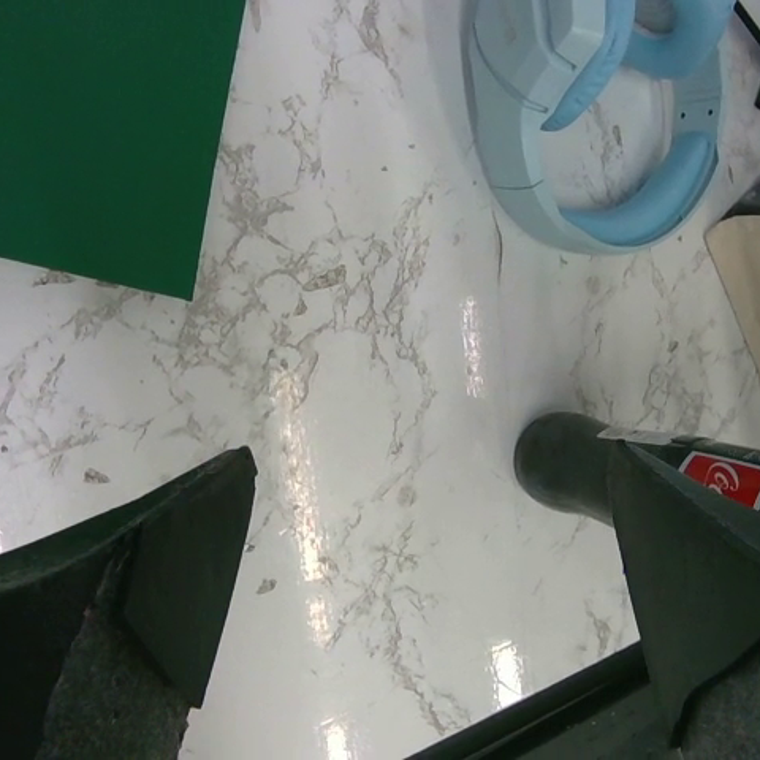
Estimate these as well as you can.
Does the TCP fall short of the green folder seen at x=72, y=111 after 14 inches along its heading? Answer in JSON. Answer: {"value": false}
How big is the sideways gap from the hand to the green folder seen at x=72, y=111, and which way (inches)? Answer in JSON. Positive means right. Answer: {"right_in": -5.8}
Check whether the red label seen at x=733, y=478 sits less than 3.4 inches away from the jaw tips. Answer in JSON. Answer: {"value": false}
